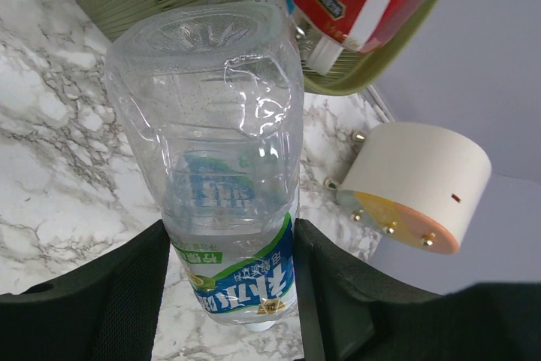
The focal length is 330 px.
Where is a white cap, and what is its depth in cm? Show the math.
Pixel: (324, 54)
Endpoints: (314, 49), (334, 62)
Apparent size = sqrt((334 - 314)^2 + (62 - 49)^2) = 24 px
Actual size ≈ 1.4 cm
Distance = focal length * actual size / apparent size = 330 * 1.4 / 24 = 19.2 cm
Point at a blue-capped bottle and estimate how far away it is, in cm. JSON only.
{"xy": [205, 80], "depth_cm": 11.2}
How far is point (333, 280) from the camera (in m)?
0.08
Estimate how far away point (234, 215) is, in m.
0.13
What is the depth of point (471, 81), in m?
0.57
